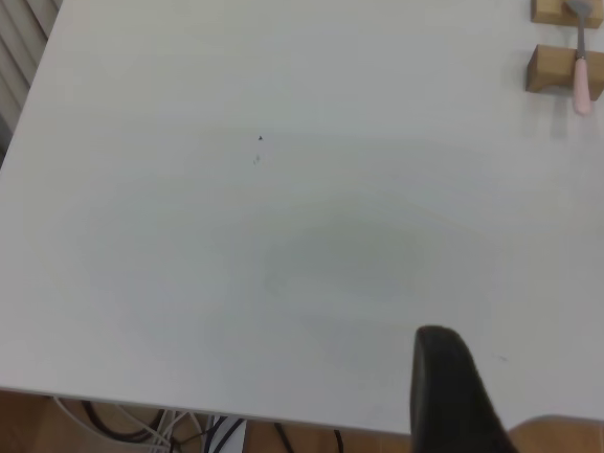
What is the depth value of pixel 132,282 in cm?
50.0 centimetres
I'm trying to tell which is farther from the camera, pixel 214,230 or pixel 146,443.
pixel 146,443
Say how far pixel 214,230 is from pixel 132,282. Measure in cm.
7.5 centimetres
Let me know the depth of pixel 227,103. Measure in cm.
57.3 centimetres
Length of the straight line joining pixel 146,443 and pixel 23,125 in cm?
109.5 centimetres
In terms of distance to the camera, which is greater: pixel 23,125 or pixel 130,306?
pixel 23,125
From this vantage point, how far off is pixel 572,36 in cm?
59.4 centimetres
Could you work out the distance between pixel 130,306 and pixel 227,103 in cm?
20.1 centimetres
